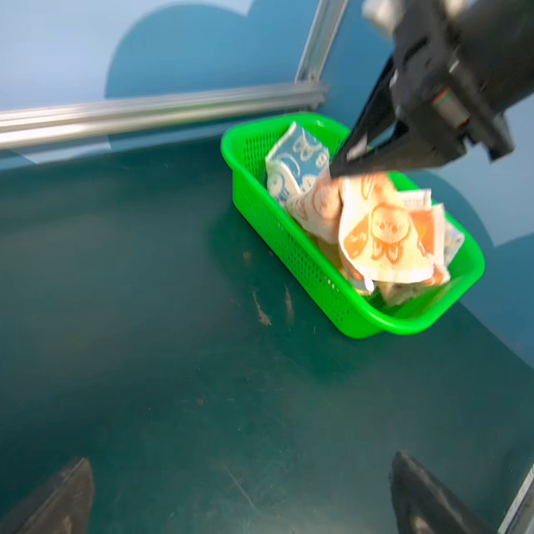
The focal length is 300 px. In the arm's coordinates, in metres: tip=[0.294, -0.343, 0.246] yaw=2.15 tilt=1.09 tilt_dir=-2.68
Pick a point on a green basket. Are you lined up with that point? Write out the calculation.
Green basket: pixel (359, 316)
Spot straight below the gripper: (183, 486)
Offset right in the image ≈ 0.184 m
Offset up in the image ≈ 0.153 m
Image right, in the arm's axes = (cos(yaw), sin(yaw)) = (cos(2.15), sin(2.15)) = (-0.547, 0.837)
Image up, in the arm's axes = (-sin(yaw), cos(yaw)) = (-0.837, -0.547)
Move = offset right · image right + offset up · image up = 0.184 · (-0.547, 0.837) + 0.153 · (-0.837, -0.547) = (-0.229, 0.070) m
Goal = tip + move = (0.294, -0.343) + (-0.229, 0.070) = (0.065, -0.273) m
Length of the move = √((-0.229)² + 0.070²) = 0.239 m
Lined up (within 0.02 m)? 0.239 ≥ 0.02, so no
